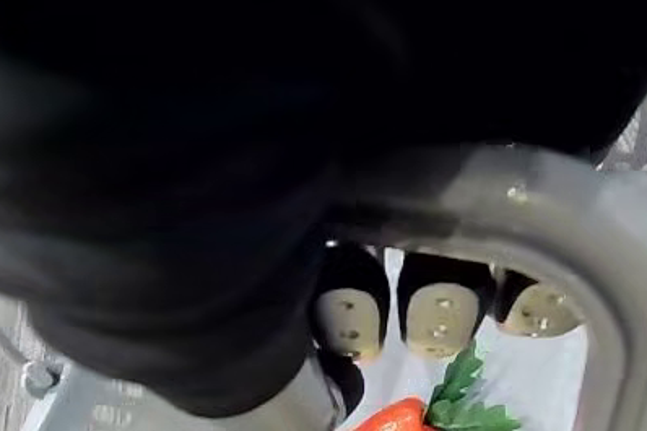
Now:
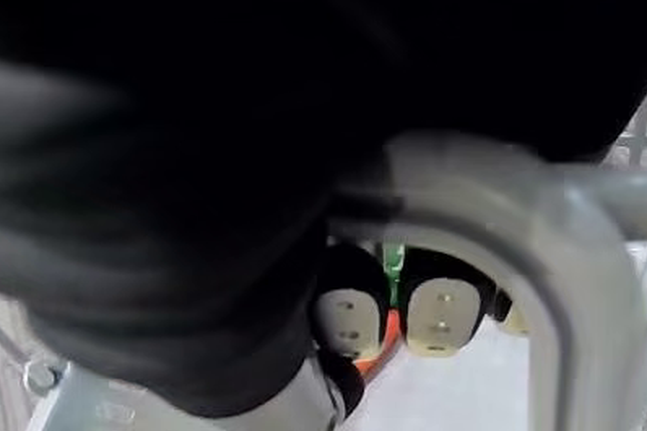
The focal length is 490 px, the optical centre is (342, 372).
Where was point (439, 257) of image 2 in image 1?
on the gripper
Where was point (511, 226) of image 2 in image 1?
moved
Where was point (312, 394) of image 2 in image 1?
on the gripper
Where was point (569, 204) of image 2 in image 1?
moved
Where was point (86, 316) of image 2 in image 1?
on the gripper
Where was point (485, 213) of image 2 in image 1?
moved
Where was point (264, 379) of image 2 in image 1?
on the gripper
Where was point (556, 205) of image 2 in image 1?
moved
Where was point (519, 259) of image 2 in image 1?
on the gripper
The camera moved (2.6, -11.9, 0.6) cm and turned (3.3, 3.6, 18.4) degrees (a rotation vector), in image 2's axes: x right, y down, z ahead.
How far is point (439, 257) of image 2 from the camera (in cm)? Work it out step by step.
In image 1: it moves with the camera, so can't triangulate
Depth ≈ 8.7 cm
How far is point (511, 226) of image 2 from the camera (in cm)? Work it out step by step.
In image 1: it moved, so can't triangulate
Depth ≈ 6.2 cm
